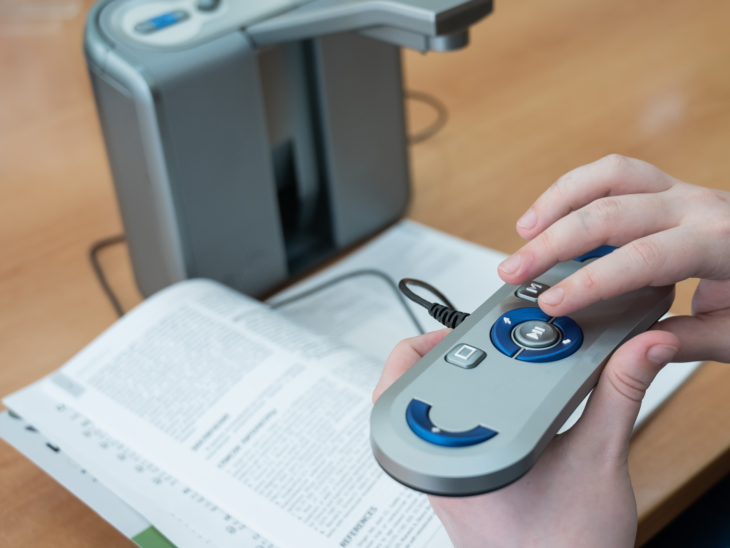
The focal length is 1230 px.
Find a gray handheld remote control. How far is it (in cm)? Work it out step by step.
Pixel: (502, 385)
Edges: (385, 469), (673, 287)
Size in pixels = sqrt((673 - 385)^2 + (469 - 287)^2) = 341 px
Real size ≈ 15.3 cm
Distance = focal length * real size / size in pixels = 1230 * 15.3 / 341 = 55.2 cm
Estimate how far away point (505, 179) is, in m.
0.93
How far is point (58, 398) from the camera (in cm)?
69.9
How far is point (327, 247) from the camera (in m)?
0.86
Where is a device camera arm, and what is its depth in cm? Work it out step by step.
Pixel: (391, 17)
Edges: (246, 30), (491, 7)
Size in pixels = sqrt((491 - 246)^2 + (30 - 7)^2) = 246 px
Real size ≈ 14.7 cm
Distance = focal length * real size / size in pixels = 1230 * 14.7 / 246 = 73.5 cm
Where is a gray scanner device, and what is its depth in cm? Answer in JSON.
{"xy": [263, 107], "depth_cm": 77.4}
